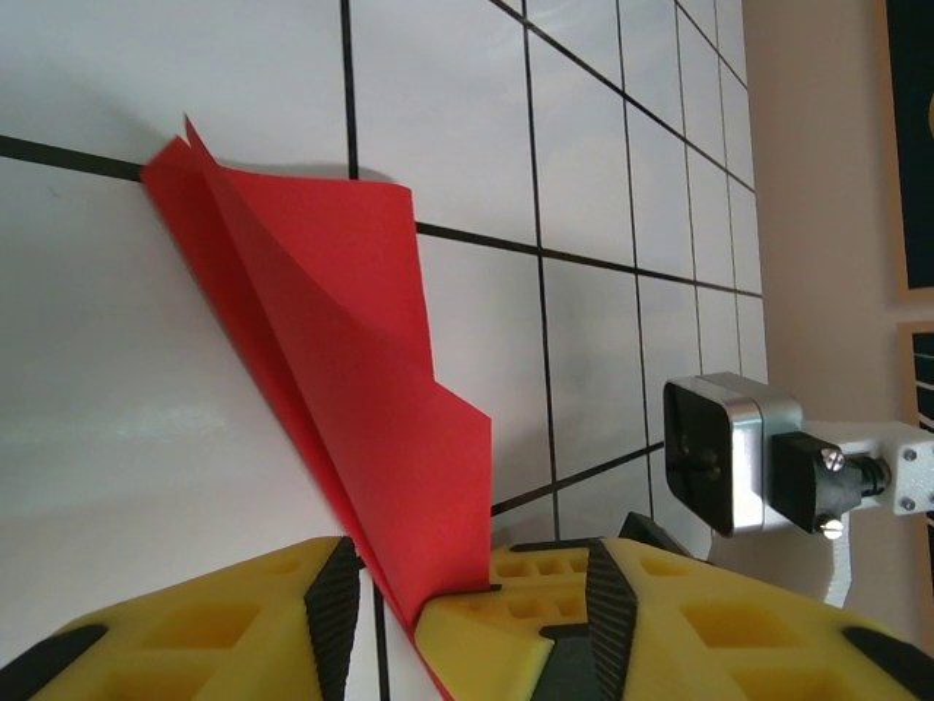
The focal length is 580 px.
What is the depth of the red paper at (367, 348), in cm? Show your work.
True span ≈ 12.1 cm
Edge pixels: (268, 175), (488, 558)
Span in pixels = √((488 − 268)² + (558 − 175)²) = 442 px
Depth = focal length × true span ÷ span in pixels = 580 × 12.1 ÷ 442 = 15.9 cm
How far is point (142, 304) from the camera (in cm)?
12.3
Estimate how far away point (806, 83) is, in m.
0.573
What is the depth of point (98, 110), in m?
0.118
